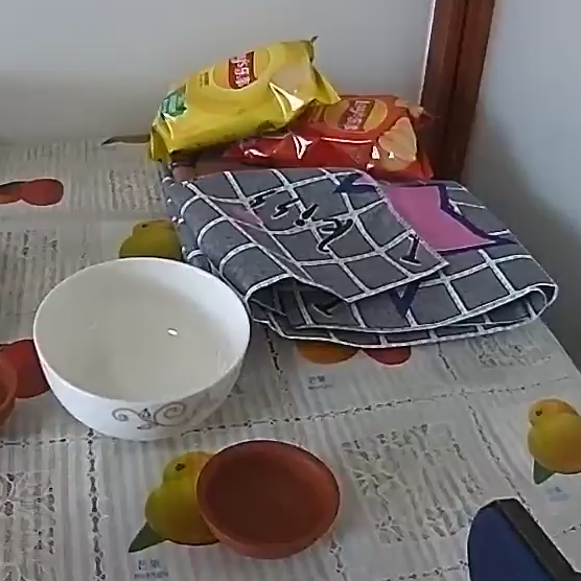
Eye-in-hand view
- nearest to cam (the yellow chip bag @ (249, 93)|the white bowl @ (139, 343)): white bowl
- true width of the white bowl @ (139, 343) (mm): 119
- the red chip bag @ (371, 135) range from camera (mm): 569
